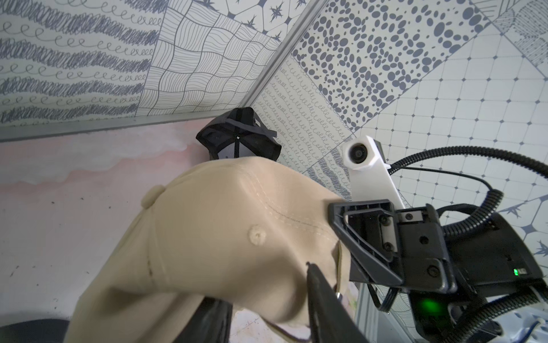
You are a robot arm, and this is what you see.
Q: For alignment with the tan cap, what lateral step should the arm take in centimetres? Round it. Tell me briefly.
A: Close to 1 cm to the left.
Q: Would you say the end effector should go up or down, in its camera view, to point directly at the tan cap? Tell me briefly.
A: Up in the wrist-cam view.
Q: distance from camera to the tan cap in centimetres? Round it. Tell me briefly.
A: Roughly 9 cm.
